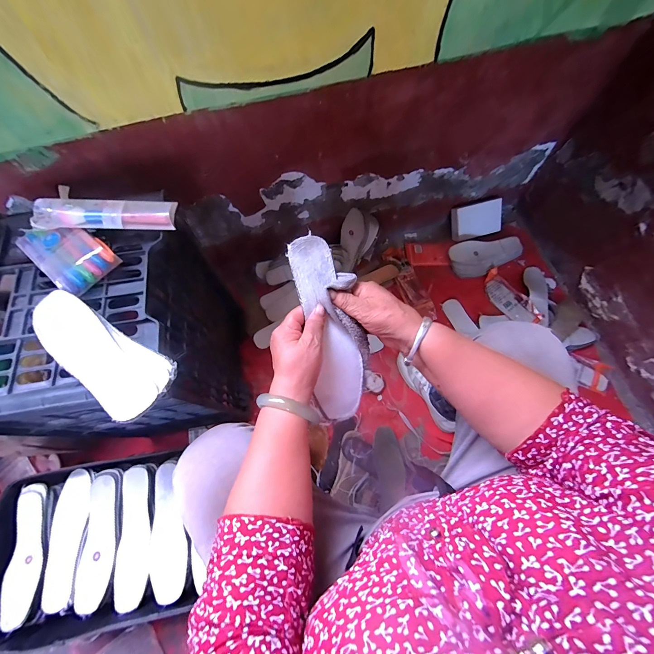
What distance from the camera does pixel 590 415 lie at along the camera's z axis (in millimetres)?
297

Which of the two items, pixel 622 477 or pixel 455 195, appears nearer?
pixel 622 477

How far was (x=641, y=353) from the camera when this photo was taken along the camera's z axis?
75.7cm

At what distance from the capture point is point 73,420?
48.3 cm

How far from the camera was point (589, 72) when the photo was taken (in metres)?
0.655

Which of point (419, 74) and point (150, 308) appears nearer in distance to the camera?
point (150, 308)

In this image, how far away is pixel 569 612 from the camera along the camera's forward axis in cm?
16.6

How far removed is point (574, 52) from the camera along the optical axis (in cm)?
63.4

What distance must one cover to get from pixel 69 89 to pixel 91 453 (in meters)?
0.702

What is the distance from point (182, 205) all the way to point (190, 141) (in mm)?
163

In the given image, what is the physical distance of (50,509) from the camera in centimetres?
61.8

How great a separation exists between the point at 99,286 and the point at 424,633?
1.728ft

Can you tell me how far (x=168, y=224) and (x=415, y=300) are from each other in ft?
2.239

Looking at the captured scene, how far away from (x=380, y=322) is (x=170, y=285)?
14.01 inches

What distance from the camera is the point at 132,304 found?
0.433m

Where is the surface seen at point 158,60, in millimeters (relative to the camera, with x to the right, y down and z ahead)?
(-248, -391, 441)

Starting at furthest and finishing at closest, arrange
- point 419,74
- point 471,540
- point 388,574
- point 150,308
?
point 419,74 > point 150,308 > point 388,574 > point 471,540

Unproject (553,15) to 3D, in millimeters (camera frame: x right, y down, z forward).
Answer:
(414, -569, 549)

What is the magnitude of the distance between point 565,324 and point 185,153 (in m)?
1.040

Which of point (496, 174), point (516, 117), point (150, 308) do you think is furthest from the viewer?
point (496, 174)

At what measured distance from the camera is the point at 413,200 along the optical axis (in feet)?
2.921

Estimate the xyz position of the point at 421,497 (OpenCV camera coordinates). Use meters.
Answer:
(0.120, 0.218, 0.383)

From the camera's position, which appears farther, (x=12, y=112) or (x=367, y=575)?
(x=12, y=112)
